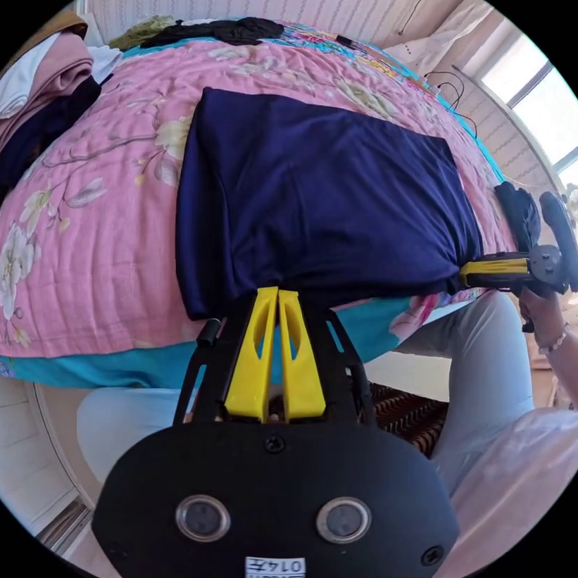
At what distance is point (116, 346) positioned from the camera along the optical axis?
0.487 ft

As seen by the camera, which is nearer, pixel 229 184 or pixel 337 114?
pixel 229 184

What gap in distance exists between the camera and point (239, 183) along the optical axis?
0.184 meters

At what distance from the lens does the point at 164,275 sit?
0.160 m

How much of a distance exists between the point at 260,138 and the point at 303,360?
250 mm

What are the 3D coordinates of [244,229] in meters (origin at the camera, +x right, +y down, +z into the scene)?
(-0.042, -0.057, 0.180)

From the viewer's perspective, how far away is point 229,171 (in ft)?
0.598

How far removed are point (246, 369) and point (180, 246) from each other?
0.142m

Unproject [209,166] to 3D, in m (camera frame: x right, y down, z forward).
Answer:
(-0.085, -0.133, 0.180)

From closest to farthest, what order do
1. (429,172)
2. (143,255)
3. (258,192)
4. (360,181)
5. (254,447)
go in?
(254,447) < (143,255) < (258,192) < (360,181) < (429,172)

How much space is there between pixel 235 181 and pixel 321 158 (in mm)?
121

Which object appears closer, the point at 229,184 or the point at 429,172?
the point at 229,184

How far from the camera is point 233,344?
0.269ft

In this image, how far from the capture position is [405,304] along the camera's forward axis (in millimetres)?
233

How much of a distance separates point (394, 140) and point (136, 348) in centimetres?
51.0

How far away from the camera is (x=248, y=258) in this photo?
0.181 m

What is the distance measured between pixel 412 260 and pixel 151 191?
0.314m

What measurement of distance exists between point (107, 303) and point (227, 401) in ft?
0.571

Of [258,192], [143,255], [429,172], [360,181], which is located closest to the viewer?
[143,255]

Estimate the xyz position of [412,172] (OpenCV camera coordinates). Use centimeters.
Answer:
(21.6, -19.9, 27.0)

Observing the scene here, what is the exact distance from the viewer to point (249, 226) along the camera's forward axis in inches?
7.18

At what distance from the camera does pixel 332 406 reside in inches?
2.41

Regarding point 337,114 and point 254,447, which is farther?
point 337,114
